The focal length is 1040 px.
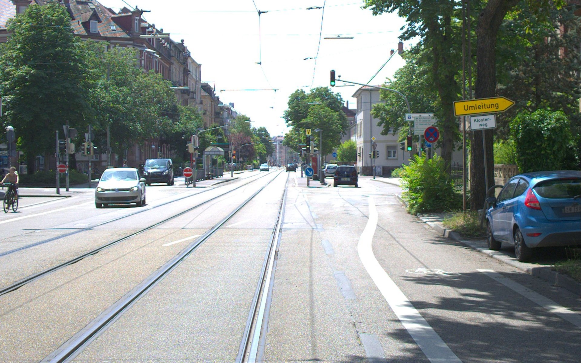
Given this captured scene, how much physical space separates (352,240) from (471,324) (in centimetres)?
1011

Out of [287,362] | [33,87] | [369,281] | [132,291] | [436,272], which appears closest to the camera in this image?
[287,362]

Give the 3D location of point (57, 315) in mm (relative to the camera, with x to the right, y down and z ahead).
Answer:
(-2269, 1344, 10158)

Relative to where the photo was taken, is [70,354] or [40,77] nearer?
[70,354]

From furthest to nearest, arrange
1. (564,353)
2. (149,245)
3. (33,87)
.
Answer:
(33,87), (149,245), (564,353)

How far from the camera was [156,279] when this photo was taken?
43.7ft

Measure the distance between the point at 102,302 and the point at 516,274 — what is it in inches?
262

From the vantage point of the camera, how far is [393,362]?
7.90 m

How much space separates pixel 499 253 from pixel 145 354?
11772 mm

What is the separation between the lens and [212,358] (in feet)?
26.6

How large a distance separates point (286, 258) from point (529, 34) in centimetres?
2032

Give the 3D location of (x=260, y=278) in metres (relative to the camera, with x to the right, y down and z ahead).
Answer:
(-0.36, 1.31, 13.52)

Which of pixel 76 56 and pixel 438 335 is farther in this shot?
pixel 76 56

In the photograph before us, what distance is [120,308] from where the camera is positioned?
417 inches

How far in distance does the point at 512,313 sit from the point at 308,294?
7.55 ft

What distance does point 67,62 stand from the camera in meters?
77.0

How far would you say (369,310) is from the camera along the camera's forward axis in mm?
10578

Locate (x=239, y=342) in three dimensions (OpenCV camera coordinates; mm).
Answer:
(-413, 1368, 8664)

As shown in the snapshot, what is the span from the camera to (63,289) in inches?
477

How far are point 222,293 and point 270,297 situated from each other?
67 cm

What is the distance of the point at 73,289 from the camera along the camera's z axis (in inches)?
486

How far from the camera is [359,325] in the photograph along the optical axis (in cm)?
972
